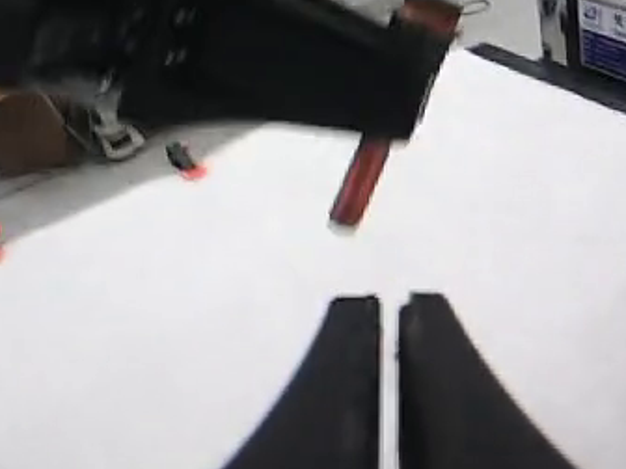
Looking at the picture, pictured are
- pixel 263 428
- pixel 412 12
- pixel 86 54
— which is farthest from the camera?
pixel 86 54

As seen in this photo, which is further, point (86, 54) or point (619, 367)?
point (619, 367)

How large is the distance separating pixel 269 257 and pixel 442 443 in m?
0.568

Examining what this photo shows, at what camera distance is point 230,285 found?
0.634m

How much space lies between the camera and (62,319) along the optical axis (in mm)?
644

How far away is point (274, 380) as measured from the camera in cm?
54.4

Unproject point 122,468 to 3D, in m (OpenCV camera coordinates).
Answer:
(-0.100, 0.122, 0.515)

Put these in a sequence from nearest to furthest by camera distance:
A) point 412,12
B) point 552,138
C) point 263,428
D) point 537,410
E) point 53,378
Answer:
point 263,428, point 412,12, point 537,410, point 53,378, point 552,138

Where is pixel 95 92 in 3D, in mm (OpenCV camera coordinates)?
(-61, -40, 258)

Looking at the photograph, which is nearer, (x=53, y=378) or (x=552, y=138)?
(x=53, y=378)

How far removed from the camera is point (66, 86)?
25.5 cm

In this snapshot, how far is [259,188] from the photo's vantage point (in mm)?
734

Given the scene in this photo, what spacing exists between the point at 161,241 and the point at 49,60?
0.462 metres

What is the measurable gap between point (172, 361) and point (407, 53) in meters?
0.389

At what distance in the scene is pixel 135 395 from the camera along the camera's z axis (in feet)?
1.843

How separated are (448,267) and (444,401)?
20.03 inches

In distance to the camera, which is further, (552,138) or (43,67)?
(552,138)

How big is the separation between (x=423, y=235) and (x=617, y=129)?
19.2 centimetres

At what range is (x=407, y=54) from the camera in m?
0.228

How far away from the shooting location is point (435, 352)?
0.101 meters

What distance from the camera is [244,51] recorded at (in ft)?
0.786

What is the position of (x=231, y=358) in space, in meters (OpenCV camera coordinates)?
(-0.048, 0.073, 0.569)

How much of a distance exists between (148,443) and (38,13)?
13.19 inches
